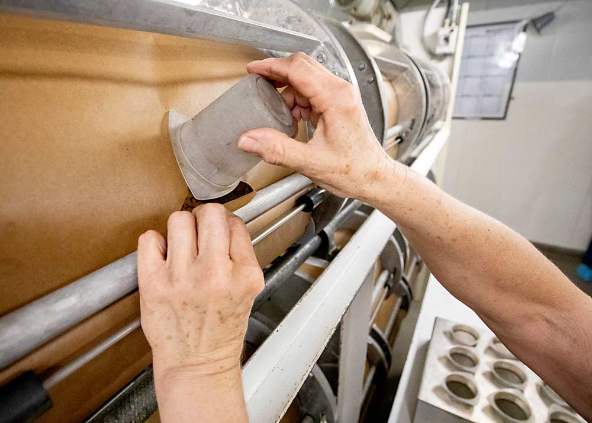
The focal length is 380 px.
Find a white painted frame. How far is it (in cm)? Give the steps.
Pixel: (318, 313)
Opposite edges: (250, 419), (449, 121)
Apparent size = √((449 - 250)² + (419 - 121)²) = 358 px
Physical size ≈ 55.0 cm
Distance = focal length · physical size / apparent size = 380 · 55.0 / 358 = 58.4 cm
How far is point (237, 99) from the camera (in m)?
0.43
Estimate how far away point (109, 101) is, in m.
0.40
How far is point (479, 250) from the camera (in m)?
0.64
